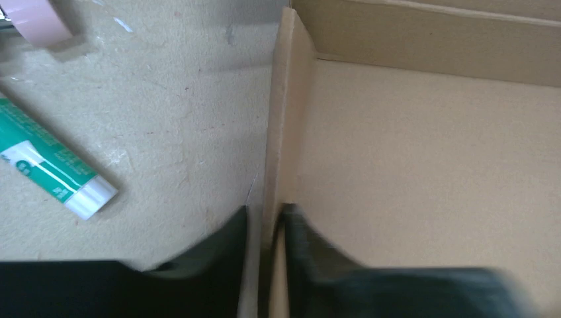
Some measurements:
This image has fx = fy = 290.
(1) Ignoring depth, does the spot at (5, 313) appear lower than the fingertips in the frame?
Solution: yes
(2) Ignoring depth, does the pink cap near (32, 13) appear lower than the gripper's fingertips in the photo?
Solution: no
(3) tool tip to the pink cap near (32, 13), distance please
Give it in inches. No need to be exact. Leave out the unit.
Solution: 5
